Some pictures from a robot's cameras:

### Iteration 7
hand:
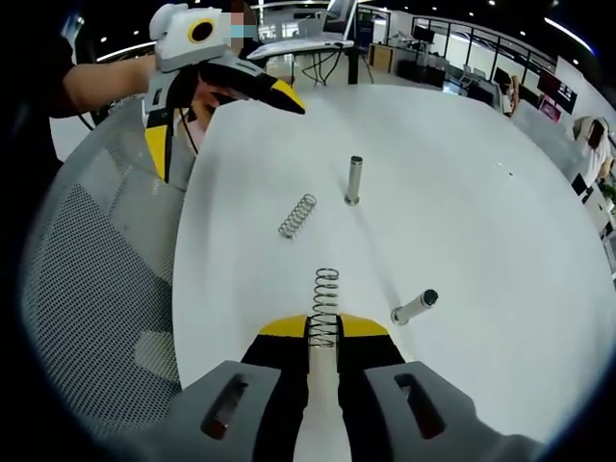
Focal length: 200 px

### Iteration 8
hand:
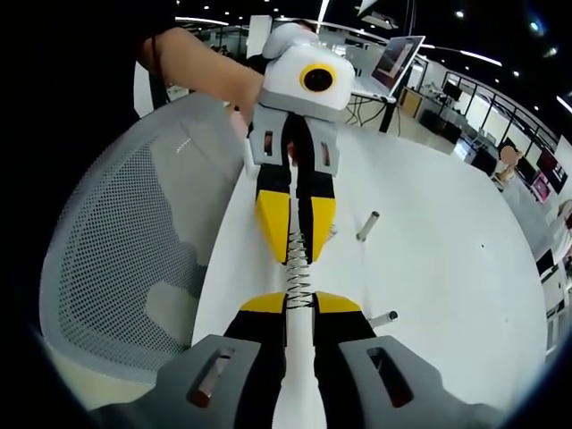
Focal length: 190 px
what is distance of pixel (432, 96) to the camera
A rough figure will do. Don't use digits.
Three hundred thirty-seven centimetres.
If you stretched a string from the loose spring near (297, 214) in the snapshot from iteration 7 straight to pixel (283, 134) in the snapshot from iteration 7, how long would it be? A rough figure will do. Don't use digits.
Nineteen centimetres.
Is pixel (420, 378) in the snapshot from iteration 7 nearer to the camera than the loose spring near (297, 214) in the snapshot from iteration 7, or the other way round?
Pixel (420, 378) in the snapshot from iteration 7.
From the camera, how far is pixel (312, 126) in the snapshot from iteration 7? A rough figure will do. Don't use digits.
Thirty-four centimetres.
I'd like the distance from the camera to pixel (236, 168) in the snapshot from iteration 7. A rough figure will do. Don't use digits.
Twenty-seven centimetres.
